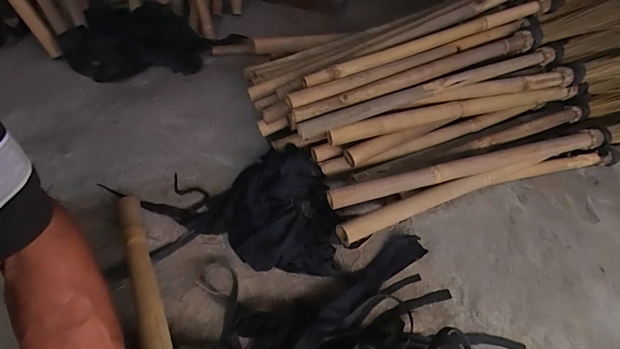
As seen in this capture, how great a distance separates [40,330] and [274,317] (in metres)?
0.28

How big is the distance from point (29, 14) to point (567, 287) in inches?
55.89

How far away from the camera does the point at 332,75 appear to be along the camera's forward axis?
616 millimetres

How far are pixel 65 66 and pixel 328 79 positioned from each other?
0.85m

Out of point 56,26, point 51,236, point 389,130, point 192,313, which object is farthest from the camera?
point 56,26

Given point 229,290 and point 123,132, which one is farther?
point 123,132

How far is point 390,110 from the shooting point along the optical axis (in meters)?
0.60

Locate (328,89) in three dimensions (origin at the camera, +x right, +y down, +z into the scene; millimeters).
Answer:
(33, -154, 610)

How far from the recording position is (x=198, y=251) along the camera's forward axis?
0.56 meters

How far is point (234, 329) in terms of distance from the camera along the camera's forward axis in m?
0.47

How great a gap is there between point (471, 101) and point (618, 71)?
364mm

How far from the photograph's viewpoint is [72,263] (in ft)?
0.86

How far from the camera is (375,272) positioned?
558mm

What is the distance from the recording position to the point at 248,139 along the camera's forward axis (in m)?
0.76

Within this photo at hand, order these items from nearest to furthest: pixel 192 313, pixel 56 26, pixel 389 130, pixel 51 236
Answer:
pixel 51 236
pixel 192 313
pixel 389 130
pixel 56 26

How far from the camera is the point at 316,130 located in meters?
0.56

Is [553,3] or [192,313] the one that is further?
[553,3]

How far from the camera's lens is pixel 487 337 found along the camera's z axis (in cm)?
50.0

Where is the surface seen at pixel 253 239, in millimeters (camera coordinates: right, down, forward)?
(-92, 105, 546)

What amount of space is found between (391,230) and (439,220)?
0.10m

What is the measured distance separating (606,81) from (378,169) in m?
0.58

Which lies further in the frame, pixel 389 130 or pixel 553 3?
pixel 553 3

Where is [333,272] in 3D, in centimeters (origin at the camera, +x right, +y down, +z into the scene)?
(3.8, 15.9, 54.7)
